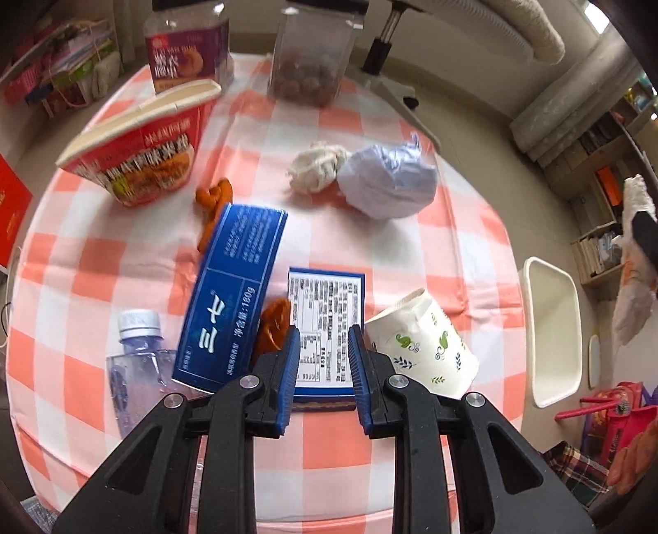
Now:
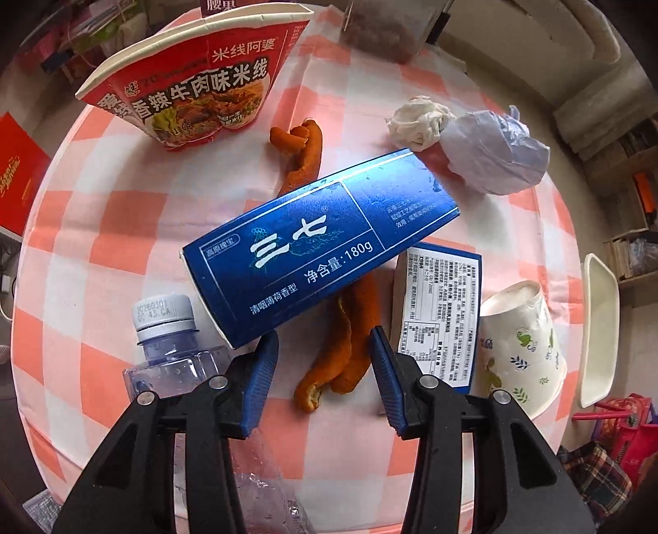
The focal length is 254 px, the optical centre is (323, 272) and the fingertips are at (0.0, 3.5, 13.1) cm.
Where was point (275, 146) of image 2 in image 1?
[199, 203]
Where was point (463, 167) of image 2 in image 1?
[356, 200]
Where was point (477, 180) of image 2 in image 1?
[369, 209]
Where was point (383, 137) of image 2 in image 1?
[289, 183]
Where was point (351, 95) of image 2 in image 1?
[267, 146]
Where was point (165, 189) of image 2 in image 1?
[125, 237]
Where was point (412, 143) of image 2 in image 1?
[310, 185]
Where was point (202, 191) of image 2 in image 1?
[150, 240]
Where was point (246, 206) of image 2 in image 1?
[178, 251]
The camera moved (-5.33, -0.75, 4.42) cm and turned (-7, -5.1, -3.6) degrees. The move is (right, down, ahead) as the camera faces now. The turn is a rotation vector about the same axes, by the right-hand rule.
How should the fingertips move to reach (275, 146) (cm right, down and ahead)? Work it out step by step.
In image 1: (199, 203)
Lens distortion: too large to triangulate
Estimated depth ≈ 14.6 cm
Right of the camera ≈ -3.1 cm
Down from the camera ≈ -8.0 cm
Offset = (right, down, depth) − fingertips = (-3.1, -8.0, 14.6) − (0.0, 3.5, 13.1) = (-3.1, -11.5, 1.5) cm
Between the fingers? no
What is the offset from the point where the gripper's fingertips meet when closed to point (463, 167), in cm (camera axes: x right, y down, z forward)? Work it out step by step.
In image 1: (356, 200)
Lens distortion: too large to triangulate
Estimated depth ≈ 15.7 cm
Right of the camera ≈ 10.4 cm
Down from the camera ≈ -7.8 cm
Offset = (right, down, depth) − fingertips = (10.4, -7.8, 15.7) − (0.0, 3.5, 13.1) = (10.4, -11.3, 2.6) cm
Between the fingers? no
